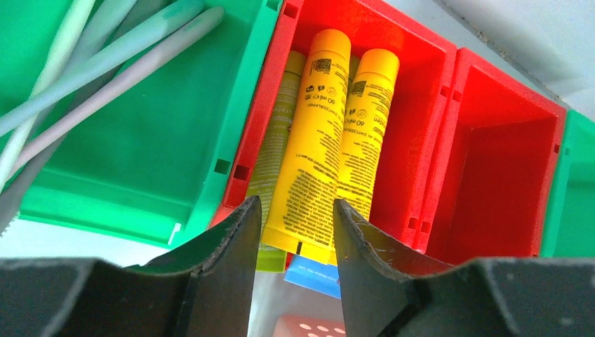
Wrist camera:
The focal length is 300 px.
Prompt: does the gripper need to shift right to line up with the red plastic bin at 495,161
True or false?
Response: true

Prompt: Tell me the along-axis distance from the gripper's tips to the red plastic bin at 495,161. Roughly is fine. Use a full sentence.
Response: Only counting the approach direction, the red plastic bin at 495,161 is forward of the fingertip plane by 10 centimetres.

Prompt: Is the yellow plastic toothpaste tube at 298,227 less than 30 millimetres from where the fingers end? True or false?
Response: true

